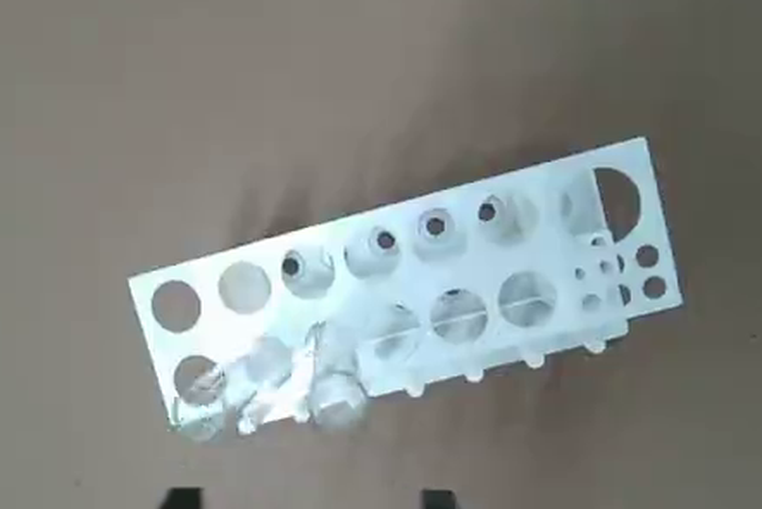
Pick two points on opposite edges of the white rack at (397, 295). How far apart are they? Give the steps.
True size ≈ 22.1 cm
Edge pixels: (155, 369), (668, 231)
Size in the image = √((668 − 155)² + (369 − 231)²) = 531 px
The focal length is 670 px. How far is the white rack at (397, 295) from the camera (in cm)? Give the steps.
Depth = focal length × true size / size in the image = 670 × 22.1 / 531 = 27.9 cm
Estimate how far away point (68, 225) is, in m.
0.387
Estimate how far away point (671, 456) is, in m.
0.369
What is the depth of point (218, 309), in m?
0.286
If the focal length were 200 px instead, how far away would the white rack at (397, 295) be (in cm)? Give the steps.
Depth = focal length × true size / size in the image = 200 × 22.1 / 531 = 8.3 cm
